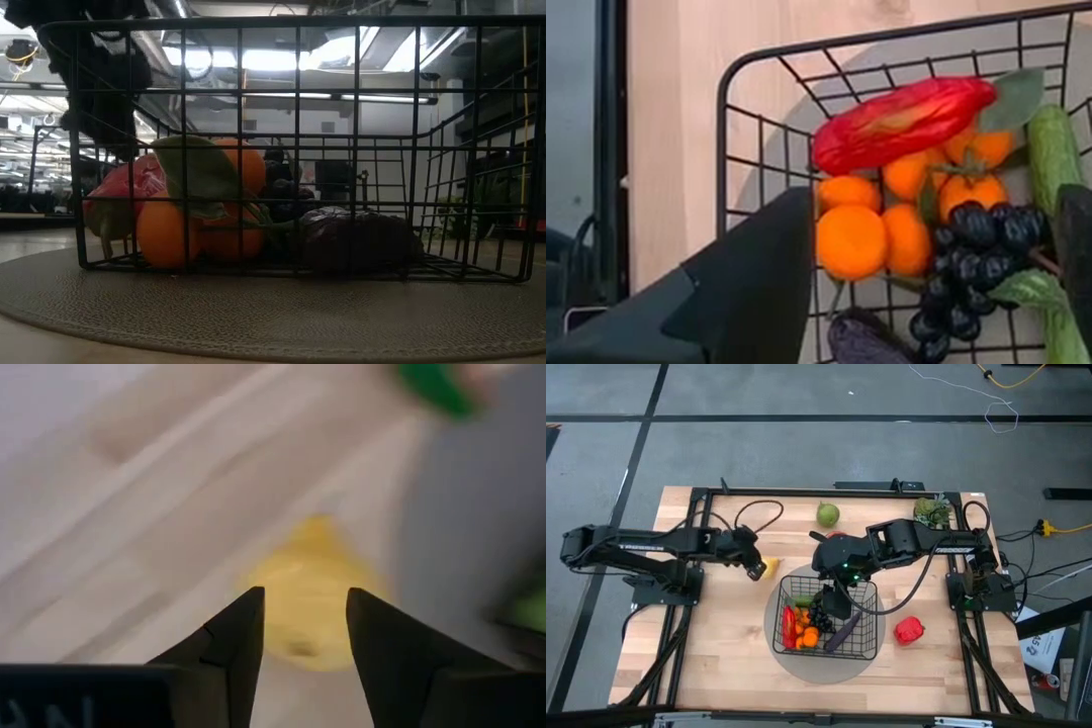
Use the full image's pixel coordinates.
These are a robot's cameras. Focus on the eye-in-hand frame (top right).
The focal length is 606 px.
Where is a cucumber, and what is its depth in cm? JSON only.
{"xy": [1051, 156], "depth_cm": 37.2}
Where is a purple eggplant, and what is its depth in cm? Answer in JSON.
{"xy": [890, 360], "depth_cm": 36.8}
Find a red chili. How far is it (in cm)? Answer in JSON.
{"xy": [903, 124], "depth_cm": 35.5}
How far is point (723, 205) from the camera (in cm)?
32.3
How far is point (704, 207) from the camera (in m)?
0.466
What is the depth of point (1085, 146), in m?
0.407
